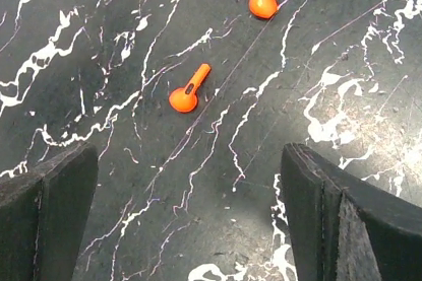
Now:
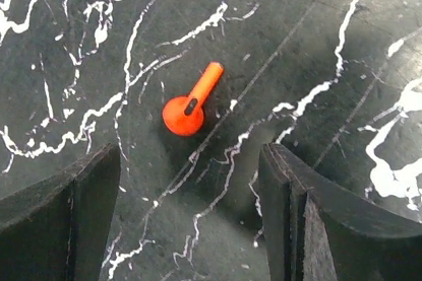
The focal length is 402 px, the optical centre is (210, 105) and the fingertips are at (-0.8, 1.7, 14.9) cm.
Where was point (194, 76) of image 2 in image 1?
[190, 75]
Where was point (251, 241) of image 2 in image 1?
[231, 187]
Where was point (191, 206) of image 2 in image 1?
[187, 167]
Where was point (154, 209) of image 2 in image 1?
[159, 173]
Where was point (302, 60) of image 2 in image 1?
[260, 60]
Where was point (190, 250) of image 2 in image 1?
[186, 201]
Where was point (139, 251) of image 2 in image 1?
[147, 208]
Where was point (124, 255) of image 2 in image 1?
[134, 214]
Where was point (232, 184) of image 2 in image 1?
[216, 146]
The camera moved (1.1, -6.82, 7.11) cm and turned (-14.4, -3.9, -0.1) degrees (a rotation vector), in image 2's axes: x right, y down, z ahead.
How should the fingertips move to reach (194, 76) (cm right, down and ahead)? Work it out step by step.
In image 1: (190, 75)
Lens distortion: small
Without the rotation = (190, 75) rotated by (14.4, 3.9, 0.1) degrees = (217, -31)
Parallax in y = -31 − 76 = -107 px
Pixels from centre = -31 − 105 = -136 px
Depth = (focal length × move down − pixels from centre × move ahead) / parallax = (402 × (-6.82) − (-136) × 7.11) / (-107) = (-2741.64 − (-966.96)) / (-107) = -1774.68 / (-107) = 16.6 cm
Right of the camera = (x − centre x) × depth / focal length = (194 − 210) × 16.6 / 402 = -0.7 cm
Down from the camera = (y − centre y) × depth / focal length = (76 − 105) × 16.6 / 402 = -1.2 cm
Offset = (right, down, depth) − fingertips = (-0.7, -1.2, 16.6) − (-0.8, 1.7, 14.9) = (0.1, -2.9, 1.7) cm
Is that point where the fingertips would close? no
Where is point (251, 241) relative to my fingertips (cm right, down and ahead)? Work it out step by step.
In image 1: (231, 187)
Lens distortion: small
Without the rotation = (231, 187) rotated by (14.4, 3.9, 0.1) degrees = (258, 85)
Parallax in y = 85 − 241 = -156 px
Pixels from centre = 85 − 105 = -20 px
Depth = (focal length × move down − pixels from centre × move ahead) / parallax = (402 × (-6.82) − (-20) × 7.11) / (-156) = (-2741.64 − (-142.2)) / (-156) = -2599.44 / (-156) = 16.7 cm
Right of the camera = (x − centre x) × depth / focal length = (251 − 210) × 16.7 / 402 = 1.7 cm
Down from the camera = (y − centre y) × depth / focal length = (241 − 105) × 16.7 / 402 = 5.6 cm
Offset = (right, down, depth) − fingertips = (1.7, 5.6, 16.7) − (-0.8, 1.7, 14.9) = (2.5, 3.9, 1.8) cm
Is that point where the fingertips would close? no
